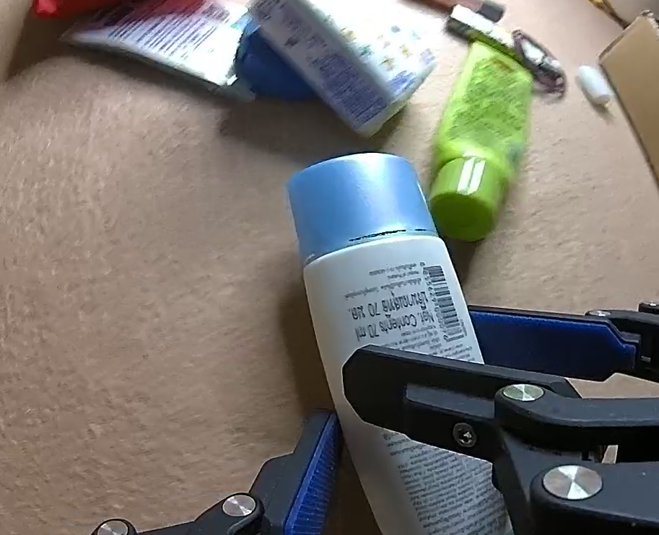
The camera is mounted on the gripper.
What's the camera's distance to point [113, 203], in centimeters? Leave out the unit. 14.6
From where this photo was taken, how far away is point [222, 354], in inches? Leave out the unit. 5.4
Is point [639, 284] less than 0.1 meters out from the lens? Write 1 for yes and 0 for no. 0
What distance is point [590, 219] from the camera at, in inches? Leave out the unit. 8.1
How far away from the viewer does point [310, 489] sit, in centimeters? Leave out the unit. 8.4
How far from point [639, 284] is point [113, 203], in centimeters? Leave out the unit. 25.2
